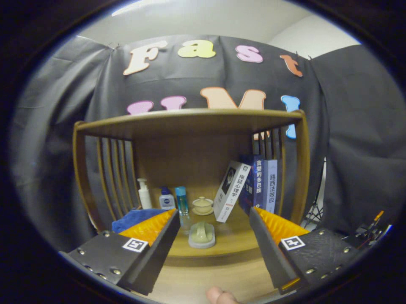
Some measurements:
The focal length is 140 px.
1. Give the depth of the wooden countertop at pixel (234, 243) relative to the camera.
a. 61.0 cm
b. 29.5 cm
b
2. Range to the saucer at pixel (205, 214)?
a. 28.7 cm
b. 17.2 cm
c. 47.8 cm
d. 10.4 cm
c
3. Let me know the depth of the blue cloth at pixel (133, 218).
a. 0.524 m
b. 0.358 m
b
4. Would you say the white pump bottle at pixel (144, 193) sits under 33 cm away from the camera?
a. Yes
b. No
b
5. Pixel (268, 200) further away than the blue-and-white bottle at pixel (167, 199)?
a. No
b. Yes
a
